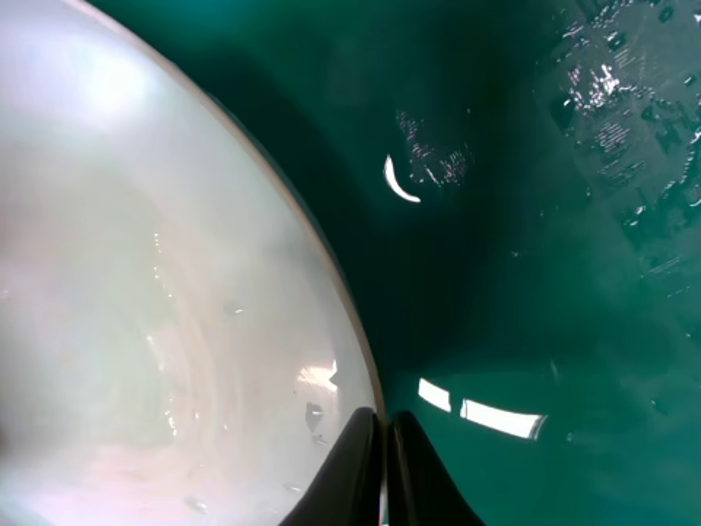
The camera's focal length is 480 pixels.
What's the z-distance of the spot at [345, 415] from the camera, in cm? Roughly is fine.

11

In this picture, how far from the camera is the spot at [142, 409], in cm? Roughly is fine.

13

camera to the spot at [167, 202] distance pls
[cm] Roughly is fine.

11

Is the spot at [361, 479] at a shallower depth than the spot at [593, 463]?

Yes

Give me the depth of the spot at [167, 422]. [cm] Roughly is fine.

13

